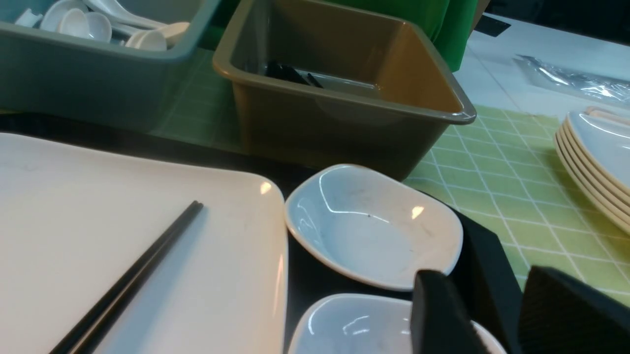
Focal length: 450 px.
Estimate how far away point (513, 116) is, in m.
0.640
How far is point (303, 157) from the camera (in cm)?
42.4
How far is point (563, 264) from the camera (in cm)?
38.3
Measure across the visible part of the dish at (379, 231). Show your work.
Actual span ≈ 12.7 cm
Edge pixels: (293, 191), (453, 267)
Span in pixels = √((453 − 293)² + (267 − 191)²) = 177 px
